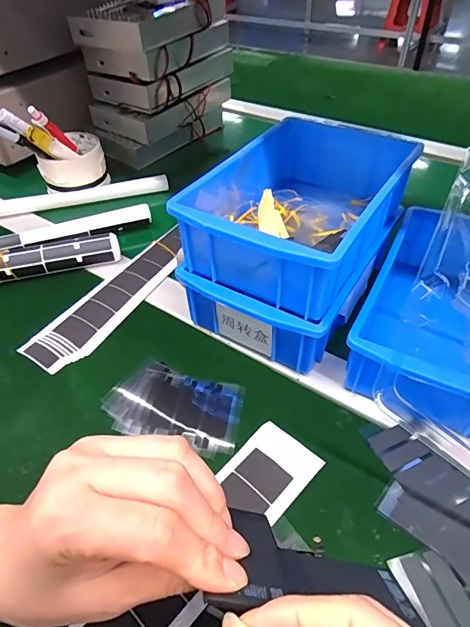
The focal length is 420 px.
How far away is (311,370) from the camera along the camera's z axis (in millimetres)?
352

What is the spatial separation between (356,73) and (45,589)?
962mm

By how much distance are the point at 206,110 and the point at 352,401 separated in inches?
21.02

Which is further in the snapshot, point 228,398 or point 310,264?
point 228,398

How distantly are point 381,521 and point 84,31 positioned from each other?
0.654 m

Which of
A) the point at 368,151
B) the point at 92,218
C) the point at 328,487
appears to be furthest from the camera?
the point at 92,218

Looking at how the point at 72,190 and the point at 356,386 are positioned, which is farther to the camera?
the point at 72,190

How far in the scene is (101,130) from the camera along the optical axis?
63.9 centimetres

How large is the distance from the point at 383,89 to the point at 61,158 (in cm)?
61.6

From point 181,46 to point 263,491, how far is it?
0.582 meters

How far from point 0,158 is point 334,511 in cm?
63.6

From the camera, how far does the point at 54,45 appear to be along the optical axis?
1.943ft

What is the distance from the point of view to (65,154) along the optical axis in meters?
0.527

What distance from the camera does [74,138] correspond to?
589 mm

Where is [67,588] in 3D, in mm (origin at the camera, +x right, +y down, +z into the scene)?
(-66, 108, 160)

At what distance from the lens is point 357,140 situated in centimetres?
40.3

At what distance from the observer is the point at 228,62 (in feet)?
2.245

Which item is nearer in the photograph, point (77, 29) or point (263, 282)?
point (263, 282)

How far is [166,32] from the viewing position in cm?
55.0

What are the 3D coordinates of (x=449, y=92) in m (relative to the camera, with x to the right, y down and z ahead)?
(0.383, -0.394, 0.768)

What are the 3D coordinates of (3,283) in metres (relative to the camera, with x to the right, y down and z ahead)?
(-0.247, -0.031, 0.441)

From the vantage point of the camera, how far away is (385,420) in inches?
12.60

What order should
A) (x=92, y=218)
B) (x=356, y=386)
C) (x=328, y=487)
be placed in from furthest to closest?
(x=92, y=218) > (x=356, y=386) > (x=328, y=487)
